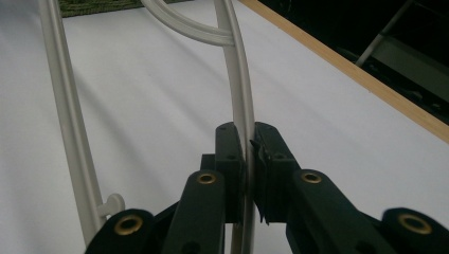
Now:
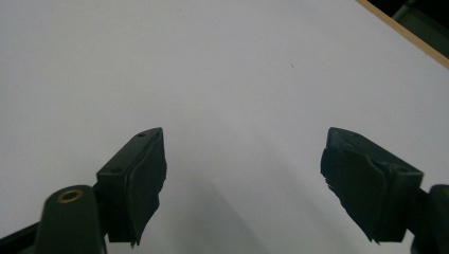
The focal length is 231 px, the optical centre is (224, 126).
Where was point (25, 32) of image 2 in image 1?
[24, 106]
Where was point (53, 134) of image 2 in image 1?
[39, 188]
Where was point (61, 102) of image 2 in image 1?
[47, 161]
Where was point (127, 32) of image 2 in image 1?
[104, 98]
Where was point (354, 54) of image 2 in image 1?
[301, 98]
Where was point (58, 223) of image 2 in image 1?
on the gripper
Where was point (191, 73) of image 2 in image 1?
[153, 129]
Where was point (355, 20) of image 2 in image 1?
[306, 66]
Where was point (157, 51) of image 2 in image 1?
[127, 112]
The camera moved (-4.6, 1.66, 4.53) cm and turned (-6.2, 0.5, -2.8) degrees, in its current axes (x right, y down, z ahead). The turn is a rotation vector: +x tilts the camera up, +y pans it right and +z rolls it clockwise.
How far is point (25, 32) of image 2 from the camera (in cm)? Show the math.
Match in image 1: (24, 106)
Lens distortion: small
Corrected for the turn = (24, 106) rotated by (6.2, -0.5, 2.8) degrees = (19, 70)
Shift in y = 70 - 32 = 38 px
Pixels from centre = 70 - 126 = -56 px
Depth = (focal length · move down - pixels from centre · move ahead) / shift = (231 · 1.66 - (-56) · 4.53) / 38 = (383.46 - (-253.68)) / 38 = 637.14 / 38 = 16.8 cm
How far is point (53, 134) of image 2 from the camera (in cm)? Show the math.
Match in image 1: (39, 188)
Lens distortion: small
Corrected for the turn = (39, 188) rotated by (6.2, -0.5, 2.8) degrees = (37, 153)
Shift in y = 153 - 134 = 19 px
Pixels from centre = 153 - 126 = 27 px
Depth = (focal length · move down - pixels from centre · move ahead) / shift = (231 · 1.66 - 27 · 4.53) / 19 = (383.46 - 122.31) / 19 = 261.15 / 19 = 13.7 cm
